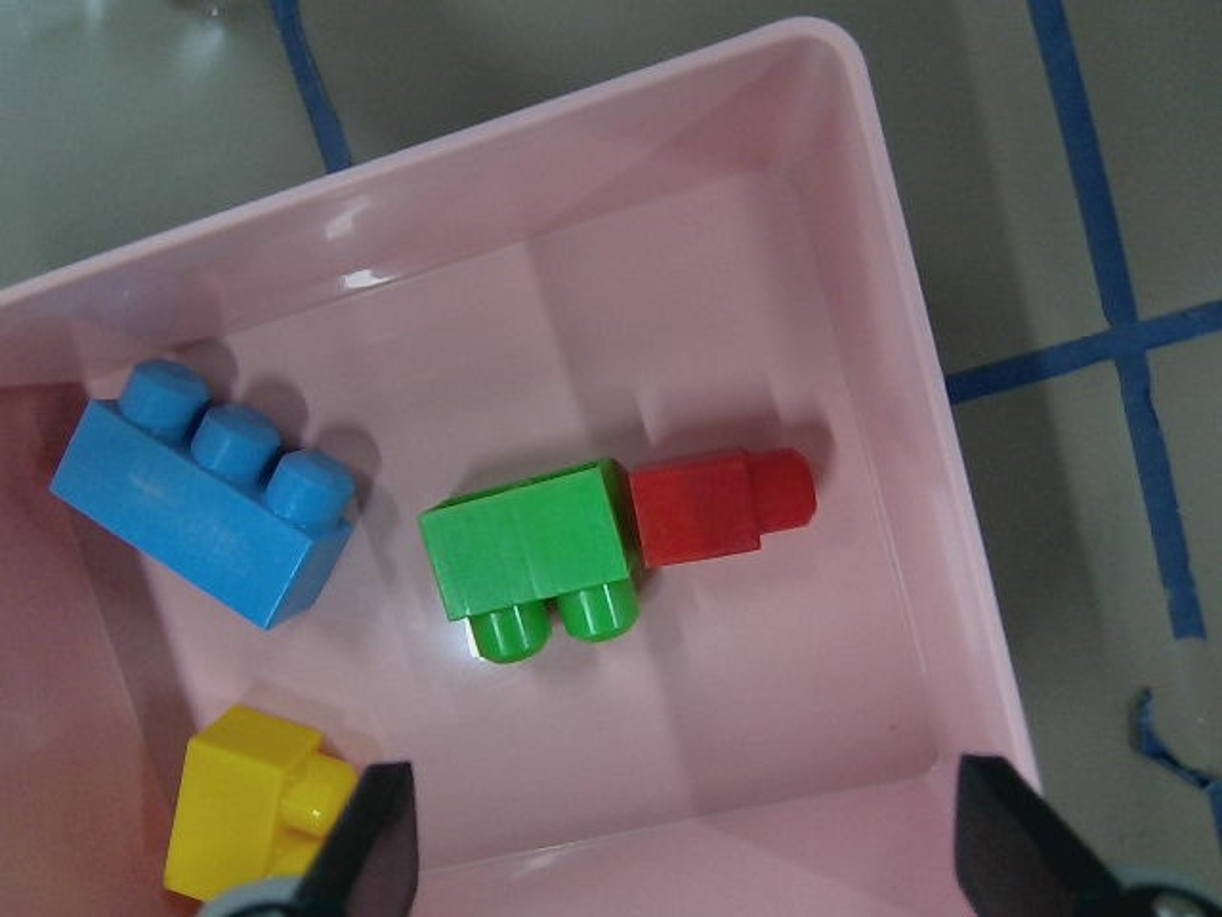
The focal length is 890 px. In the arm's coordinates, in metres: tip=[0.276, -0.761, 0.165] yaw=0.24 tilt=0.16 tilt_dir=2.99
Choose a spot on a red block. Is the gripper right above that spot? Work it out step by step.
Red block: at (701, 507)
Where the gripper would land: (714, 595)
Gap right in the picture ~ -0.002 m
Gap up in the picture ~ 0.037 m
Picture right, in the arm's axes = (cos(yaw), sin(yaw)) = (cos(0.24), sin(0.24)) = (0.971, 0.238)
Picture up, in the arm's axes = (-sin(yaw), cos(yaw)) = (-0.238, 0.971)
Move = gap right * picture right + gap up * picture up = -0.002 * (0.971, 0.238) + 0.037 * (-0.238, 0.971) = (-0.011, 0.035) m
Goal = tip + move = (0.276, -0.761) + (-0.011, 0.035) = (0.265, -0.726) m
Length of the move = sqrt((-0.011)**2 + 0.035**2) = 0.037 m
Lined up (within 0.02 m)? 0.037 >= 0.02, so no
